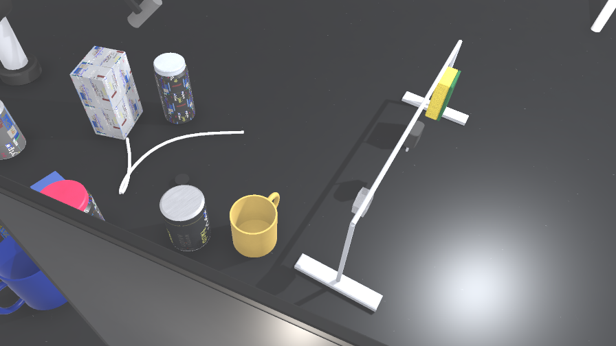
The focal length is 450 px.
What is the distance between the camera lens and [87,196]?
0.74m

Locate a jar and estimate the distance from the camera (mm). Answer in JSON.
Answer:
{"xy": [174, 88], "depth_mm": 935}

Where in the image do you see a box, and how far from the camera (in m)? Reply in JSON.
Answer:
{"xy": [108, 91], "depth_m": 0.882}

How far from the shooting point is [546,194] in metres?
0.96

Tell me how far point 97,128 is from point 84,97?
0.297 feet

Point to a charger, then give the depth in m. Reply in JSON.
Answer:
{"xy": [414, 135], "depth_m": 0.819}

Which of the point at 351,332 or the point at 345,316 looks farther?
the point at 345,316

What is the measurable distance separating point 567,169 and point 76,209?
3.347ft

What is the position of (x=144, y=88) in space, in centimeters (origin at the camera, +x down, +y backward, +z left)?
(-20.2, -108.7, 39.1)

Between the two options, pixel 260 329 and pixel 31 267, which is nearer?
pixel 260 329

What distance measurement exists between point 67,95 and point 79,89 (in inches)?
8.09

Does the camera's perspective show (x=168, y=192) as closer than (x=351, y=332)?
No

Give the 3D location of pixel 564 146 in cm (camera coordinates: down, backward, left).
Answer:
(-6.1, -105.4, -59.6)

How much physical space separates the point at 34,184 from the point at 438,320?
804mm

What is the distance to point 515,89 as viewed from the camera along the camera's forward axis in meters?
1.17

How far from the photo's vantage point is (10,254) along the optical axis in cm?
71.8

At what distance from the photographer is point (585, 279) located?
0.84 meters

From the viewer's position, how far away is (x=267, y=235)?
78.5cm

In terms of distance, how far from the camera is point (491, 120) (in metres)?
1.09

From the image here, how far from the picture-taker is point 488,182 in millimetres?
973
